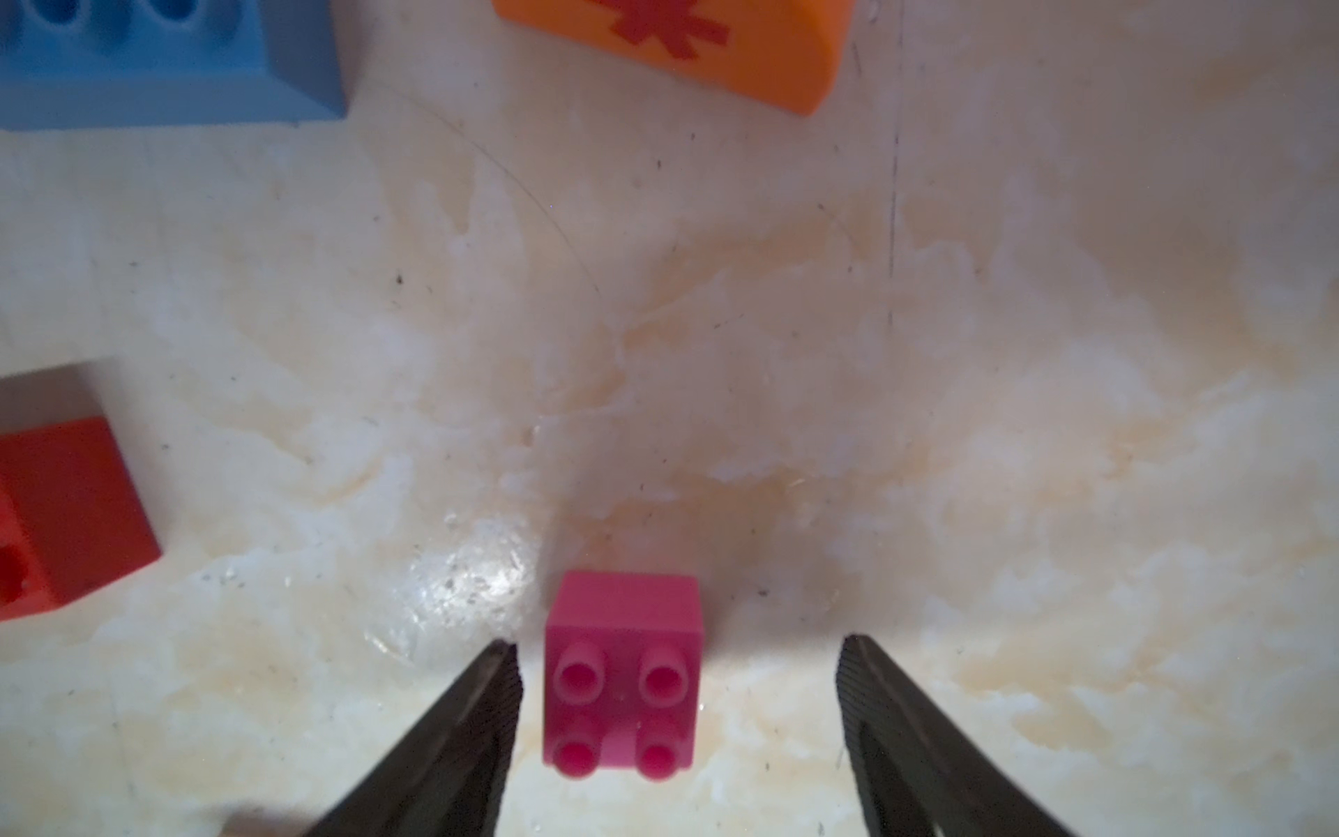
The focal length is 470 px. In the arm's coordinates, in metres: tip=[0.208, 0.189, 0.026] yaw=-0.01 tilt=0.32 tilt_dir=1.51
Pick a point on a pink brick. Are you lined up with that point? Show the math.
Pink brick: pixel (625, 620)
Going straight down, the gripper lands at: (677, 679)
Offset right in the image ~ -0.011 m
Offset up in the image ~ 0.011 m
Image right, in the arm's axes = (cos(yaw), sin(yaw)) = (cos(-0.01), sin(-0.01)) = (1.000, -0.010)
Image up, in the arm's axes = (-sin(yaw), cos(yaw)) = (0.010, 1.000)
Move = offset right * image right + offset up * image up = -0.011 * (1.000, -0.010) + 0.011 * (0.010, 1.000) = (-0.011, 0.011) m
New position = tip + move = (0.208, 0.189) + (-0.011, 0.011) = (0.197, 0.200) m
Length of the move = sqrt((-0.011)**2 + 0.011**2) = 0.016 m
Lined up (within 0.02 m)? 0.016 < 0.02, so yes
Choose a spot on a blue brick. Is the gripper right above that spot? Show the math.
Blue brick: pixel (244, 59)
Going straight down, the gripper lands at: (677, 679)
Offset right in the image ~ -0.074 m
Offset up in the image ~ 0.106 m
Image right, in the arm's axes = (cos(yaw), sin(yaw)) = (cos(-0.01), sin(-0.01)) = (1.000, -0.010)
Image up, in the arm's axes = (-sin(yaw), cos(yaw)) = (0.010, 1.000)
Move = offset right * image right + offset up * image up = -0.074 * (1.000, -0.010) + 0.106 * (0.010, 1.000) = (-0.073, 0.107) m
New position = tip + move = (0.208, 0.189) + (-0.073, 0.107) = (0.135, 0.296) m
Length of the move = sqrt((-0.073)**2 + 0.107**2) = 0.130 m
Lined up (within 0.02 m)? 0.130 >= 0.02, so no
